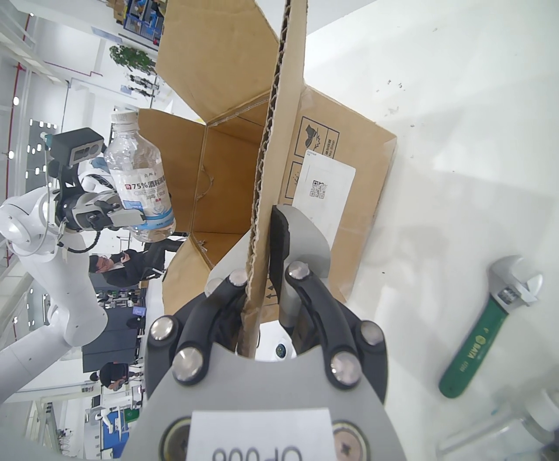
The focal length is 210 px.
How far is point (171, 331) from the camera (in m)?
0.067
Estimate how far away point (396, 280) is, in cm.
25.1
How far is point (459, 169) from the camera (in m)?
0.207
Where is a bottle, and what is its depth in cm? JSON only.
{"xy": [132, 160], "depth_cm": 25.9}
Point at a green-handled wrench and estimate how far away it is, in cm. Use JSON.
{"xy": [455, 380], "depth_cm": 18.2}
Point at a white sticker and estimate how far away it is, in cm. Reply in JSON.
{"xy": [325, 180], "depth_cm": 18.8}
